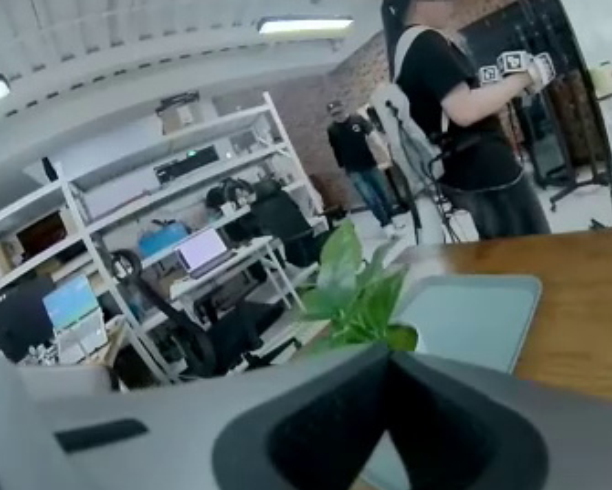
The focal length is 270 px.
(1) camera-to-pixel <282, 68> minus camera-to-pixel <307, 227>? Tell me briefly.
Solution: Approximately 0.79 meters.
(2) camera-to-pixel <185, 86> minus camera-to-pixel <485, 37>? Tell me briefly.
Solution: Approximately 1.37 meters.
(3) camera-to-pixel <289, 342> minus camera-to-pixel <508, 366>? Tell me briefly.
Solution: Approximately 1.69 meters.
(4) Tell me how far into the scene pixel <548, 46> sits, measured from the camera. Tell me briefly.
Solution: 1.12 meters from the camera.
(5) In the actual world, pixel <185, 86> is how far from pixel <282, 68>? Answer in a sentence.
Solution: I'd say 1.29 meters.
(6) From pixel <548, 46>, how far is pixel <508, 366>? Tell me briefly.
Solution: roughly 2.27 meters
